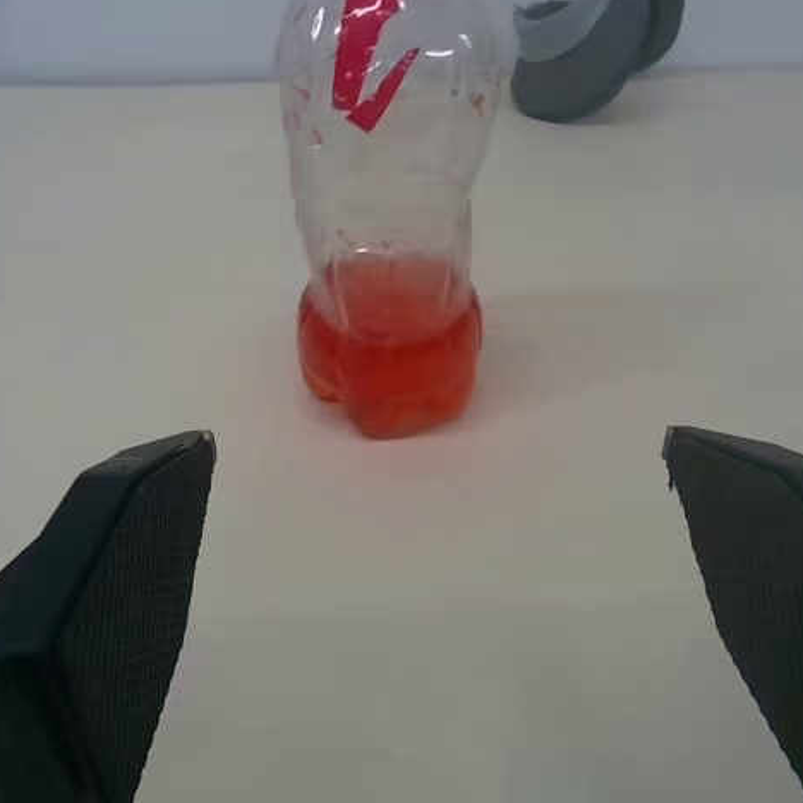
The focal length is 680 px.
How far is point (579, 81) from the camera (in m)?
0.46
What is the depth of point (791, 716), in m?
0.07
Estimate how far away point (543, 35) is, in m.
0.47
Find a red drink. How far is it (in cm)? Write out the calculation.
Location: (392, 347)
Endpoints: (299, 347), (479, 347)
Apparent size = 479 − 299 = 180 px
Real size ≈ 5.9 cm
Depth = focal length × real size ÷ apparent size = 680 × 5.9 ÷ 180 = 22.3 cm
